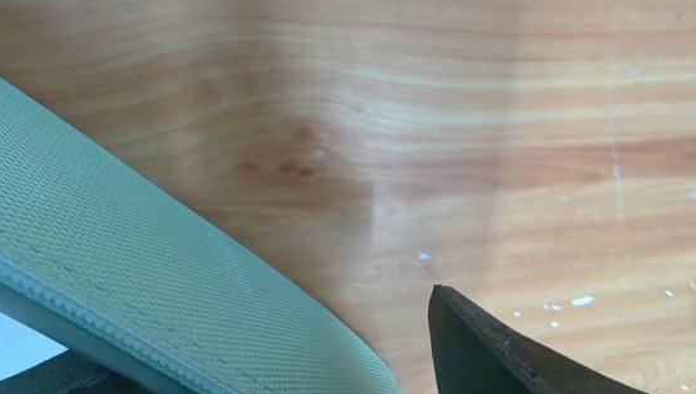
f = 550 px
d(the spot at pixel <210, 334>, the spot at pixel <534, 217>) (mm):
128
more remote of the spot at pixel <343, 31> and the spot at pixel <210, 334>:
spot at pixel <343, 31>
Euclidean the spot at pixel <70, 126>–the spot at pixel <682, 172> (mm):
199
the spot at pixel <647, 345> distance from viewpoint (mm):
224
